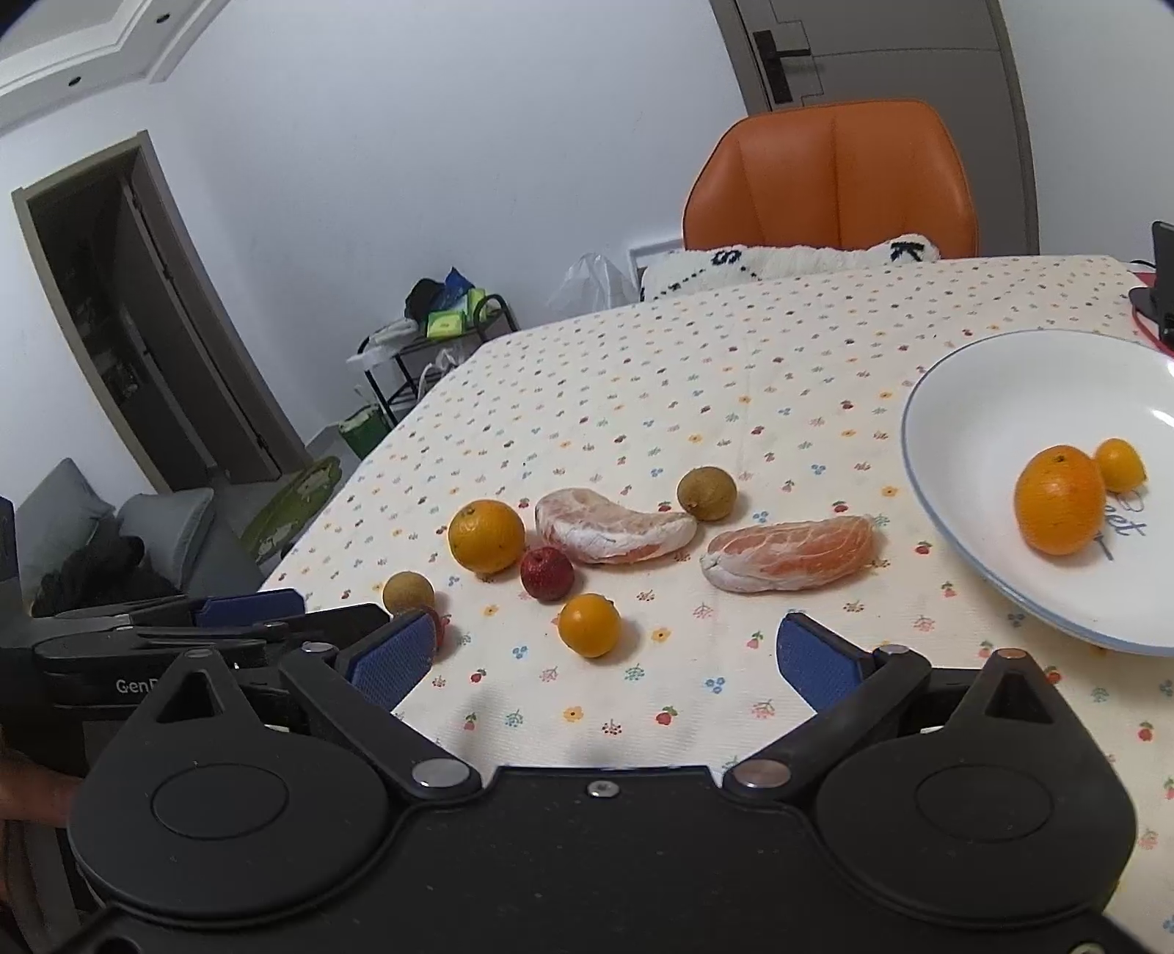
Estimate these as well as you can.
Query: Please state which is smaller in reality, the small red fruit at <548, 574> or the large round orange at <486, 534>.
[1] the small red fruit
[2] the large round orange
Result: [1]
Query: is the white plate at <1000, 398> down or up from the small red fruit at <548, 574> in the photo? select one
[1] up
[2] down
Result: [1]
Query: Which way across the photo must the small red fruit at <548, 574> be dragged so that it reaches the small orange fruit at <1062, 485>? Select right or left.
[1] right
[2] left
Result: [1]
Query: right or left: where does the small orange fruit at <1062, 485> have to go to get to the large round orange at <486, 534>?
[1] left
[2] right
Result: [1]
